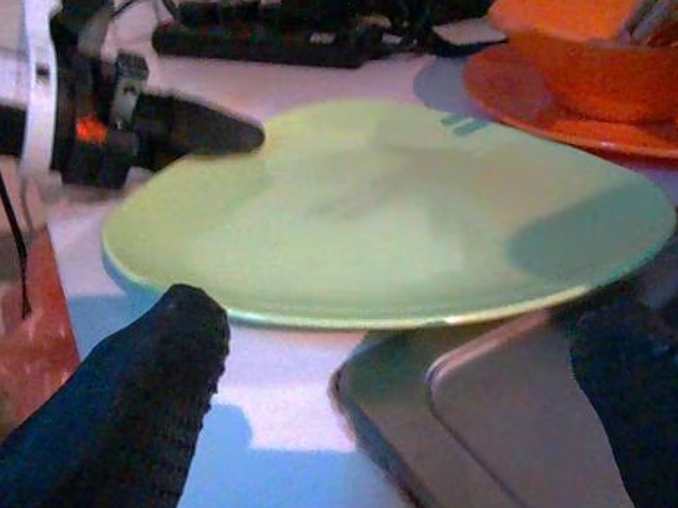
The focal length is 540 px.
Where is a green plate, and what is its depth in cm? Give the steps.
Position in the image: (377, 213)
Endpoints: (112, 214), (674, 214)
Span in pixels = 674 - 112 = 562 px
Actual span ≈ 24.2 cm
Depth = focal length * actual span / span in pixels = 540 * 24.2 / 562 = 23.3 cm
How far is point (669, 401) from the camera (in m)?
0.07
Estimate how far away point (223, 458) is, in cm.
16.2
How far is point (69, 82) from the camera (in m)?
0.25
